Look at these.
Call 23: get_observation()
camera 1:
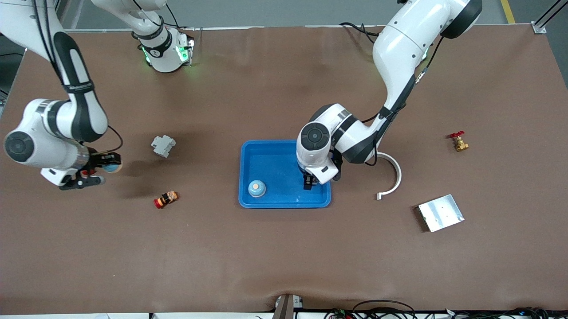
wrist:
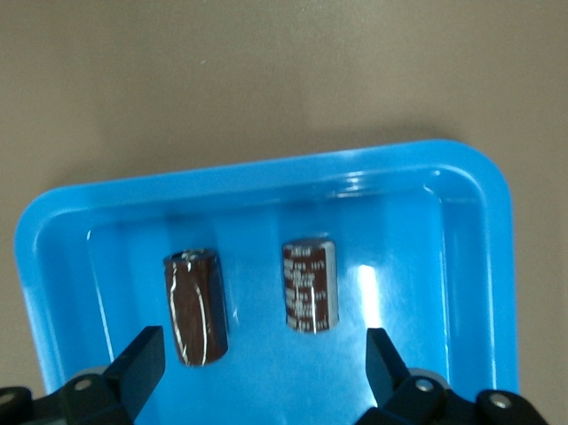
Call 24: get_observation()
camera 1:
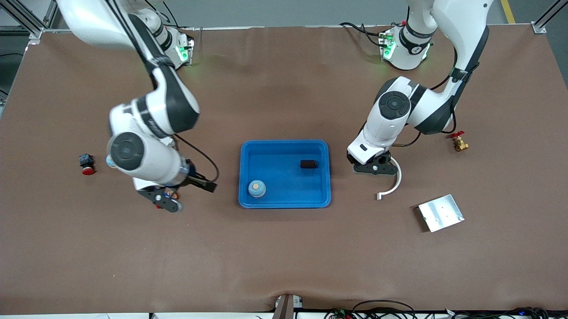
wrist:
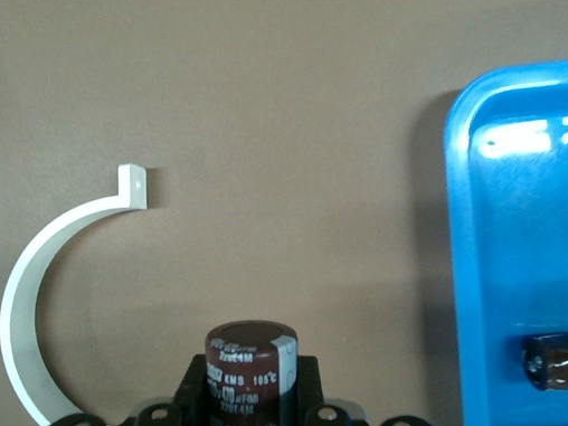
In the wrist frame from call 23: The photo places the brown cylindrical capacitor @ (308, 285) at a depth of 18.1 centimeters.
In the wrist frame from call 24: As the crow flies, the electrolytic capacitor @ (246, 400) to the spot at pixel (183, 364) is 16.2 centimeters.
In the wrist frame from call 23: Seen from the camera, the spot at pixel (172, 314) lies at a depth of 19.2 centimeters.
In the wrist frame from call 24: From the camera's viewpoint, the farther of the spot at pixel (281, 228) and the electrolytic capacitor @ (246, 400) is the spot at pixel (281, 228).
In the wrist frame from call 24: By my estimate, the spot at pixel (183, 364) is 27.4 centimeters from the camera.
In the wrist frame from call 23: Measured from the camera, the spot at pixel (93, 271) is 21.8 centimeters away.
